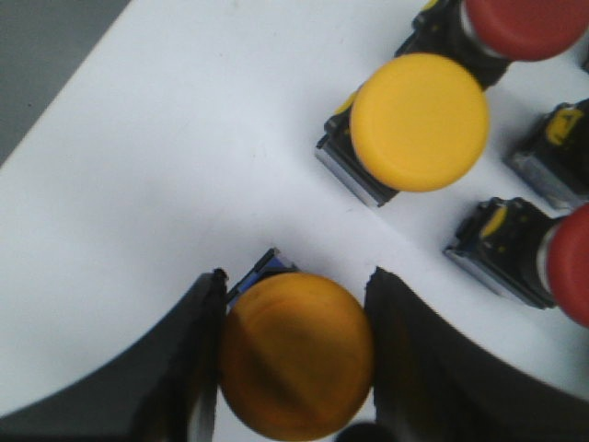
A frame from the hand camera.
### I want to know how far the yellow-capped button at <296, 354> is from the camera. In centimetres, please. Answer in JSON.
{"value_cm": 10.6}

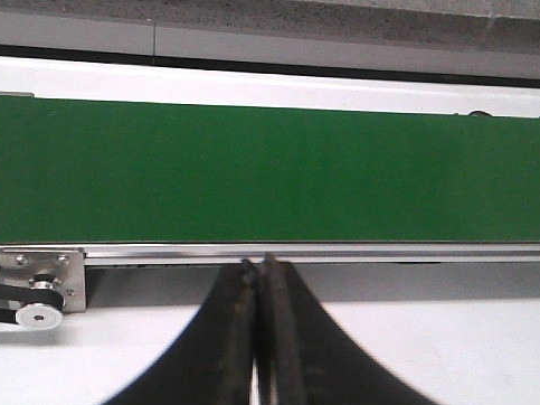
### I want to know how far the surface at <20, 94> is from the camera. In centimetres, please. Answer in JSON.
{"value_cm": 43.0}

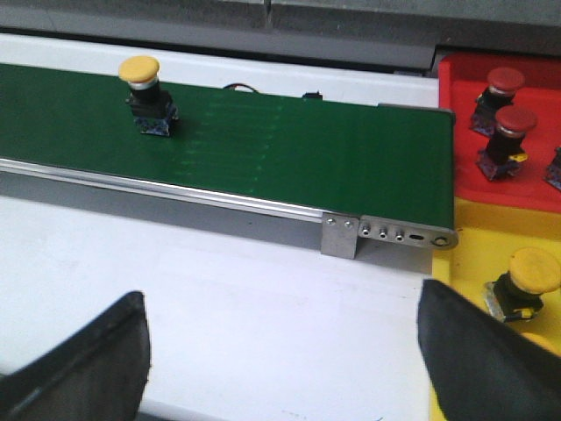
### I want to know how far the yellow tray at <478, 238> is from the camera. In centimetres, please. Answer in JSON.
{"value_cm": 43.1}

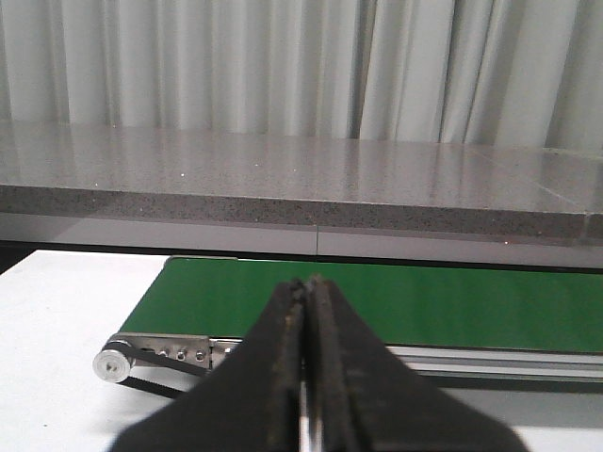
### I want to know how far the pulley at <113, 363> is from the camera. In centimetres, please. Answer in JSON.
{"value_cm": 34.5}

